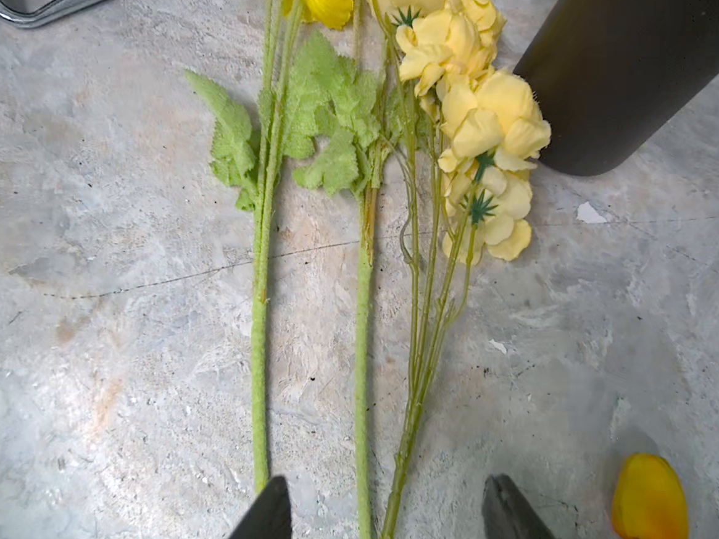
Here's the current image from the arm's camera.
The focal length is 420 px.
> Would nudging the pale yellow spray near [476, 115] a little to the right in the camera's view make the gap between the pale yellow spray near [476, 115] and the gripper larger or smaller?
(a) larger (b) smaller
(a) larger
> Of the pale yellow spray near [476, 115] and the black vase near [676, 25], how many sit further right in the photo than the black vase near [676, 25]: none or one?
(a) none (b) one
(a) none
